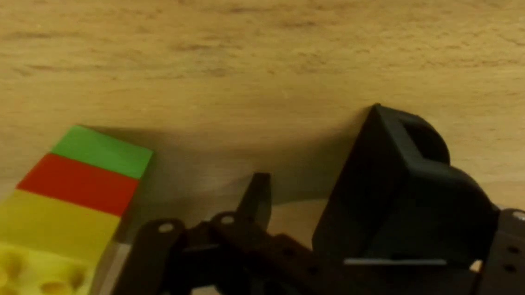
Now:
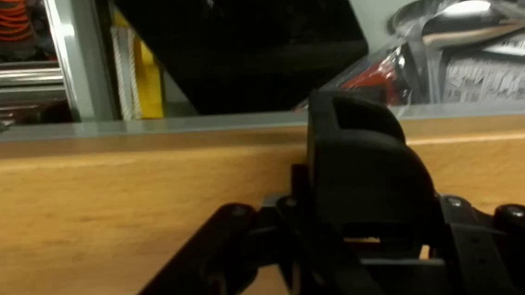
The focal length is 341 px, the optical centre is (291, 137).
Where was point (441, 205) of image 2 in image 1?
on the gripper
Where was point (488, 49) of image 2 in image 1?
out of view
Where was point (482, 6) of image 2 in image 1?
out of view
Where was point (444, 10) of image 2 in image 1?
out of view
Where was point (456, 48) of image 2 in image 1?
out of view
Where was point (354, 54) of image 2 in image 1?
out of view
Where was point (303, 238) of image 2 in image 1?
on the gripper
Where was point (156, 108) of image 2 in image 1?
out of view
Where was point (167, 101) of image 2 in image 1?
out of view
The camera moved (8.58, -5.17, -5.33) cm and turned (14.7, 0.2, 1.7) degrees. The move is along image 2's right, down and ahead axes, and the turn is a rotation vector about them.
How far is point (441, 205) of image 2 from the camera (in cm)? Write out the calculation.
Match in image 1: it moves with the camera, so can't triangulate
Depth ≈ 12.5 cm
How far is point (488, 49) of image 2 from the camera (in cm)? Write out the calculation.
Match in image 1: out of view, so can't triangulate
Depth ≈ 28.3 cm
